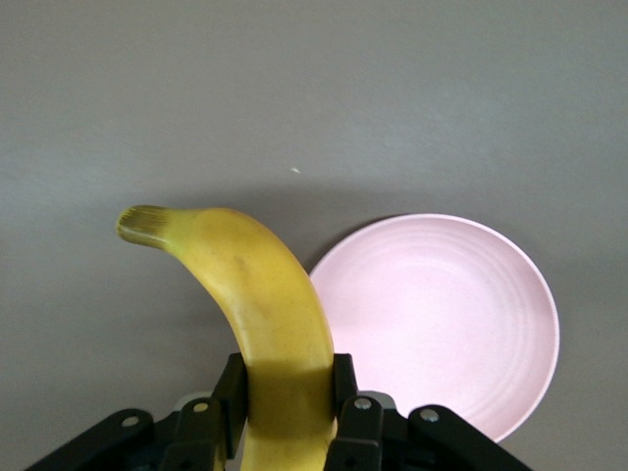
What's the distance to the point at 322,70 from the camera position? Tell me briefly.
Depth: 28.3 cm.

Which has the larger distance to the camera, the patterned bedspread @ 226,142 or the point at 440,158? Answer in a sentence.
I don't see the patterned bedspread anywhere in the frame.

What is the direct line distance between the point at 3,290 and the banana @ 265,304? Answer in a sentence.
The distance is about 31.2 cm.

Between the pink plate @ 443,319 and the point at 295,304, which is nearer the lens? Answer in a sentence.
That would be the point at 295,304.

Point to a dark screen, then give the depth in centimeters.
No dark screen in view, so I can't say.

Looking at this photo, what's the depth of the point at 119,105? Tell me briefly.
Close to 29.5 cm.

